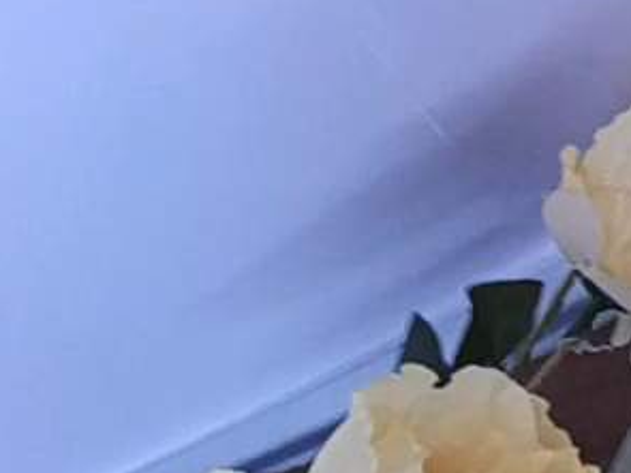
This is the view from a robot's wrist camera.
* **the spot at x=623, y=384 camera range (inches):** 10
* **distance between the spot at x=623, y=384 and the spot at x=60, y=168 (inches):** 8
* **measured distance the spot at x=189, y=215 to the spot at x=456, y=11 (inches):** 4
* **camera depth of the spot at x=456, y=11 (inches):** 7
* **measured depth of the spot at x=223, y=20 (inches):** 6
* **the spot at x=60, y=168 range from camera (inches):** 7
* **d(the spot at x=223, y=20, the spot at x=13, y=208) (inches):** 3
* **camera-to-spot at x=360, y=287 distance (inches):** 10
